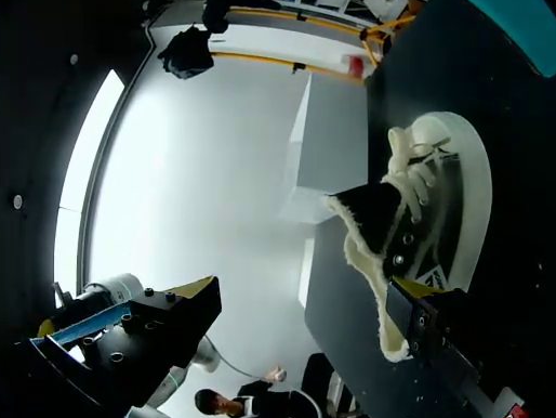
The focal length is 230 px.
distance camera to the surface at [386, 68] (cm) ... 36.8
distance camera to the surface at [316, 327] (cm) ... 60.6
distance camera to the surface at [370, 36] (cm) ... 150.9
